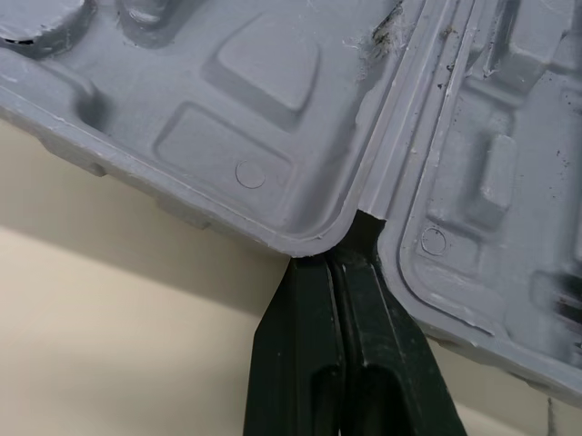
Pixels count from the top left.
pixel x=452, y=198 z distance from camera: 10 cm
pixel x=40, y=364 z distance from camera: 9 cm
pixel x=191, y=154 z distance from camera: 9 cm
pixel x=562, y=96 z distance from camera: 13 cm
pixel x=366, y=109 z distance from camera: 9 cm
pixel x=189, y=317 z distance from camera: 10 cm
